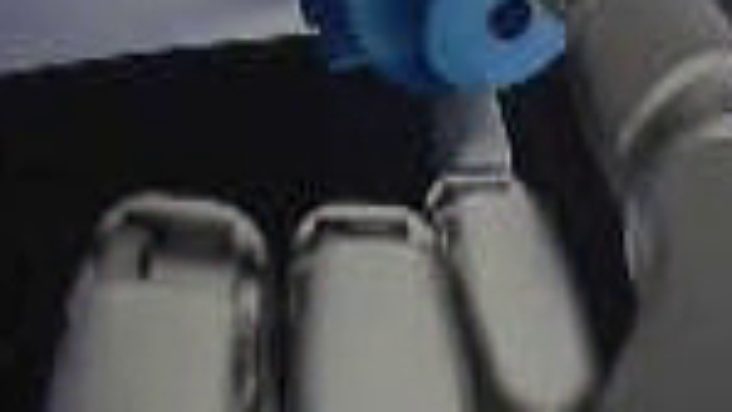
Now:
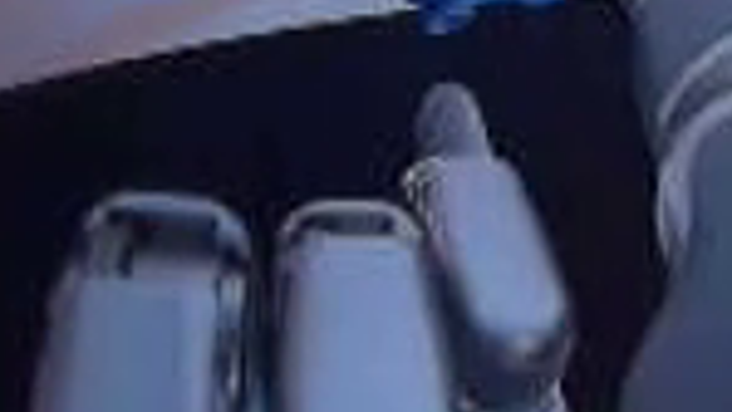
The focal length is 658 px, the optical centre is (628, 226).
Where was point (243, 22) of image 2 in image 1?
[111, 36]
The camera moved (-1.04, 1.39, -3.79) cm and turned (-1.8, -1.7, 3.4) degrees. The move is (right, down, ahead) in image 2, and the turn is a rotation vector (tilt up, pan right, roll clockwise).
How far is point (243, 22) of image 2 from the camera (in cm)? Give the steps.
Same point in image 1: (111, 36)
Lens distortion: too large to triangulate
Depth: about 16.3 cm
